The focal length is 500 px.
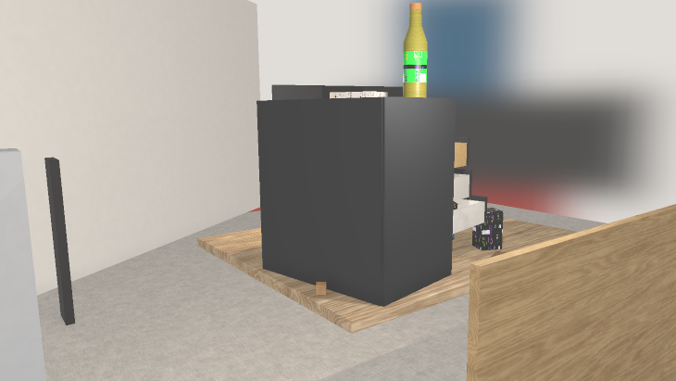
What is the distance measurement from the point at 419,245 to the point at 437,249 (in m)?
0.090

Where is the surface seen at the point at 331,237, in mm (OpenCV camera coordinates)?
(-17, 115, 1217)

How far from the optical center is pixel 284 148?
1.293m

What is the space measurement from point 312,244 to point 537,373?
0.595 meters

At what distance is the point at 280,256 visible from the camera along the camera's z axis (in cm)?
136.0

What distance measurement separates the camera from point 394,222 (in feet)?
3.711

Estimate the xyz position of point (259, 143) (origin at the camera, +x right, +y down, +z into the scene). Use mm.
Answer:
(-212, -128, 1360)

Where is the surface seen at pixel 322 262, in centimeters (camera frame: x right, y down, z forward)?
(-3.8, 18.0, 124.8)

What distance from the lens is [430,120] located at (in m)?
1.195

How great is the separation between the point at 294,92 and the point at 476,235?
29.96 inches

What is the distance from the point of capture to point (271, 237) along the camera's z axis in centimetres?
137.5

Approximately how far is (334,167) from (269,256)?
14.49 inches

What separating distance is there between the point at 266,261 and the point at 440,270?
1.570 feet

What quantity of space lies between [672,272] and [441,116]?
0.681 metres

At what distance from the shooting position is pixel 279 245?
135.7 centimetres

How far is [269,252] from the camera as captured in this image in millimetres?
1391

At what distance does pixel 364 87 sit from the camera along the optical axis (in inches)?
70.79

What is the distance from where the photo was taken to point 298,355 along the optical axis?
8.289 ft
